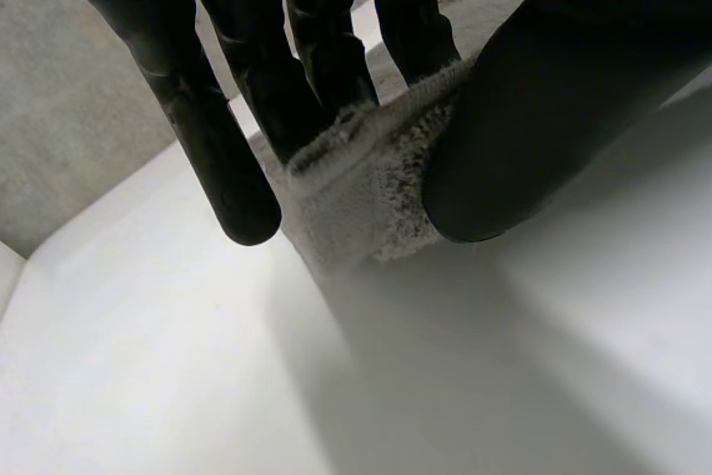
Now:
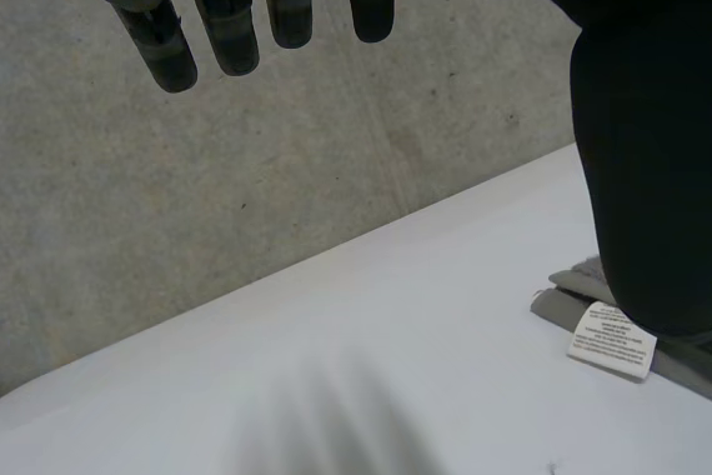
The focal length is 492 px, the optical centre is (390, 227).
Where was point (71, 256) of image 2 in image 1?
[43, 108]
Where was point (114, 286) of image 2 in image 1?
[97, 131]
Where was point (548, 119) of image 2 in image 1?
out of view
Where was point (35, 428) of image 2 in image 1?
[83, 257]
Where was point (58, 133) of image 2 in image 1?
out of view
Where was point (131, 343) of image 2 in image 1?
[135, 179]
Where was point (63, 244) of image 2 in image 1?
[28, 97]
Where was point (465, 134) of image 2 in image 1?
out of view
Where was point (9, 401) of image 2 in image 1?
[45, 250]
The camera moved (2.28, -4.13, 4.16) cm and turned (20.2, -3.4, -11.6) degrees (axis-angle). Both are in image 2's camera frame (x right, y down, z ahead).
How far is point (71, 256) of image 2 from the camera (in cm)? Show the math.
Same point in image 1: (43, 108)
Lens distortion: small
Corrected for the turn = (43, 108) rotated by (-20.2, 3.4, 11.6) degrees = (110, 225)
Disparity in x = 110 - 71 = 39 px
Pixels from centre = 110 - 390 = -280 px
Depth = (focal length × move right - pixels from centre × move ahead) / disparity = (492 × 2.28 - (-280) × 4.16) / 39 = (1121.76 - (-1164.8)) / 39 = 2286.56 / 39 = 58.6 cm
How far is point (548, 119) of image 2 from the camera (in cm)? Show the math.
Same point in image 1: out of view, so can't triangulate
Estimated depth ≈ 78.5 cm
